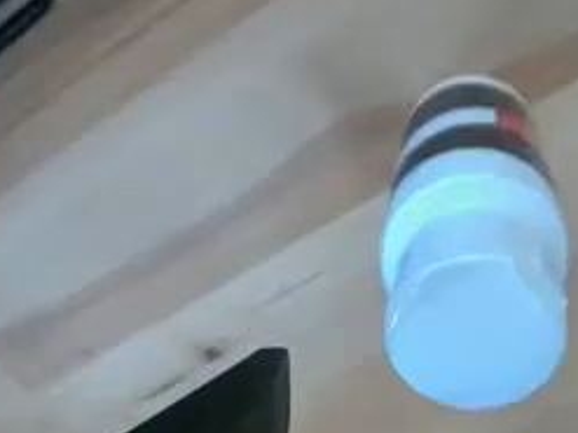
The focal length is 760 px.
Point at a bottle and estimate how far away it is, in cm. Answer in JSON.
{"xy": [476, 275], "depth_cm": 10.7}
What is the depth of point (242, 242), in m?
0.219
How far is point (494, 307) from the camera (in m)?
0.108
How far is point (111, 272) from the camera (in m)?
0.227
